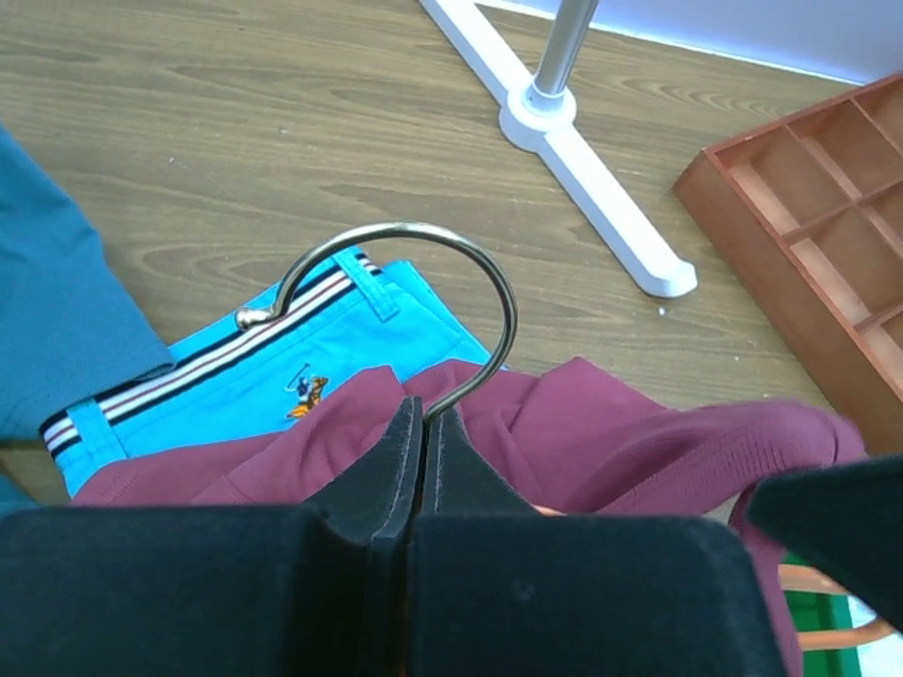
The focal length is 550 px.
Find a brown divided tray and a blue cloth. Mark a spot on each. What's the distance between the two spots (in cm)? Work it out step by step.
Brown divided tray: at (797, 198), depth ≈ 45.7 cm
Blue cloth: at (359, 316), depth ≈ 32.8 cm
Gap across the image ≈ 36.0 cm
Depth gap = 45.7 - 32.8 = 12.9 cm
Total distance = √(gap across the image² + depth gap²) = √(36.0² + 12.9²) = 38.2 cm
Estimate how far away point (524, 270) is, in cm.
40.6
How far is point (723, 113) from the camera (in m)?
0.507
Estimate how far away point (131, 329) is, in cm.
29.6
